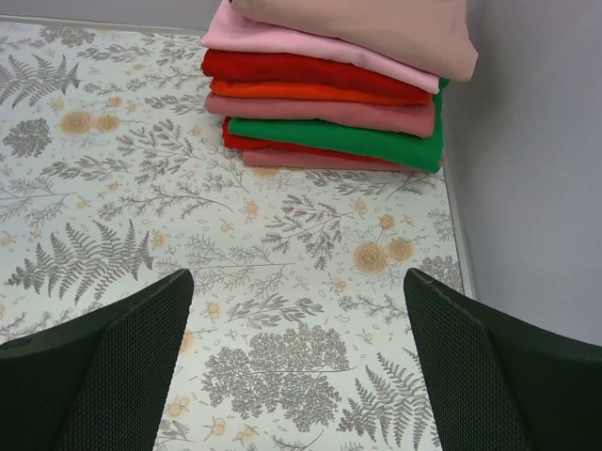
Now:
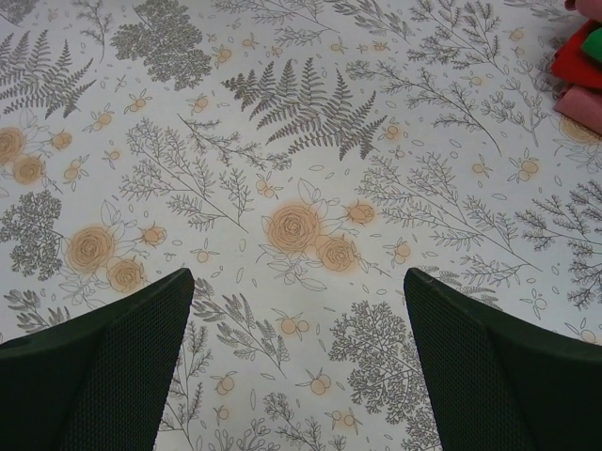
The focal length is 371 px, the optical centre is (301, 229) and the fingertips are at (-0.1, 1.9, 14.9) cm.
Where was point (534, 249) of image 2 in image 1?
[283, 253]
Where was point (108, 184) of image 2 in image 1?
out of view
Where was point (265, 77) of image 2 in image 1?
[40, 258]
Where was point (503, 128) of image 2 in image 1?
[224, 193]
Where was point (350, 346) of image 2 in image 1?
[220, 389]
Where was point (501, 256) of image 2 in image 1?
[269, 270]
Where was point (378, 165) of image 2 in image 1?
[164, 266]
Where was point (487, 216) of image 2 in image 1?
[247, 253]
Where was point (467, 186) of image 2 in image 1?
[225, 243]
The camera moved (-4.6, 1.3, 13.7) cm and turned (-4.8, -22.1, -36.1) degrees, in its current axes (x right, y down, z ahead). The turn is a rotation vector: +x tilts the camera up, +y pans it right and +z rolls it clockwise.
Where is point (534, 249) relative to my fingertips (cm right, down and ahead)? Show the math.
In image 1: (283, 253)
Lens distortion: small
Without the rotation = (283, 253) rotated by (4.8, 22.1, 36.1) degrees = (419, 254)
Shift in x = 419 - 534 = -115 px
Pixels from centre = 419 - 301 = 118 px
Depth = (focal length * move right - pixels from centre * move ahead) / shift = (371 * (-4.6) - 118 * 13.7) / (-115) = (-1706.6 - 1616.6) / (-115) = -3323.2 / (-115) = 28.9 cm
Right of the camera: about 18.4 cm
Down from the camera: about 1.6 cm
From the fingertips = (right, down, depth) - fingertips = (18.4, 1.6, 28.9) - (-0.1, 1.9, 14.9) = (18.5, -0.3, 14.0) cm
Between the fingers? no
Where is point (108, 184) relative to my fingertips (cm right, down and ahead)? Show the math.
In image 1: out of view, so can't triangulate
Depth: about 32.4 cm
Right of the camera: about -17.0 cm
Down from the camera: about -4.0 cm
From the fingertips = (right, down, depth) - fingertips = (-17.0, -4.0, 32.4) - (-0.1, 1.9, 14.9) = (-16.9, -5.9, 17.5) cm
Between the fingers? no
